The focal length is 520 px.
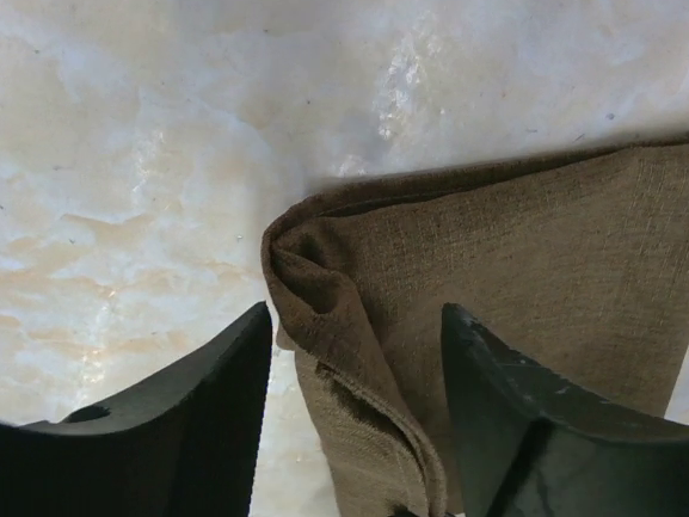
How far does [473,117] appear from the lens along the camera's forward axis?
174mm

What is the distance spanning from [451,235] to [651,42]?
0.092m

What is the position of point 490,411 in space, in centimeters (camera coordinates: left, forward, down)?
(-2.7, 9.4, 2.8)

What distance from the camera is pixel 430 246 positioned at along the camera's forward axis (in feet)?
0.625

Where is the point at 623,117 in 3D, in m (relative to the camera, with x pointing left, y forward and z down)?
(-0.101, 0.181, -0.051)

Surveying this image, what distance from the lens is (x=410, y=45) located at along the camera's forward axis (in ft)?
0.516

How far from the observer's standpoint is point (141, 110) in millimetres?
158

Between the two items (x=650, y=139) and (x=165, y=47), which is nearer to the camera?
(x=165, y=47)

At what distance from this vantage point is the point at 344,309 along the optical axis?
0.566 ft

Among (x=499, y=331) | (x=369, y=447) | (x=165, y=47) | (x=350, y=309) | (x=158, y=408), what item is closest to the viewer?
(x=158, y=408)

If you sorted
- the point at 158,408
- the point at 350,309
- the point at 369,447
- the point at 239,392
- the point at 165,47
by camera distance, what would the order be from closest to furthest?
the point at 158,408, the point at 239,392, the point at 165,47, the point at 350,309, the point at 369,447

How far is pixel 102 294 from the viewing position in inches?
7.76

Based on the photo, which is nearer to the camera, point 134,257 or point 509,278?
point 134,257

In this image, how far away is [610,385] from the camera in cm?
26.6

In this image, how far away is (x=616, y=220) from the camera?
203 millimetres

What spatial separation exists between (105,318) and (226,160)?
84 mm

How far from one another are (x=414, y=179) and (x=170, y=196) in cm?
8.6

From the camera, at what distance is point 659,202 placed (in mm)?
198

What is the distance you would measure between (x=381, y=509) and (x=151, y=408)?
0.192 metres

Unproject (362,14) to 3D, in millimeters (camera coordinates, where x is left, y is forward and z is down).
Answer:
(-5, 150, -72)

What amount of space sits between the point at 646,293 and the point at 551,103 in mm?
110

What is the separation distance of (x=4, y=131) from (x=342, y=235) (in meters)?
0.110
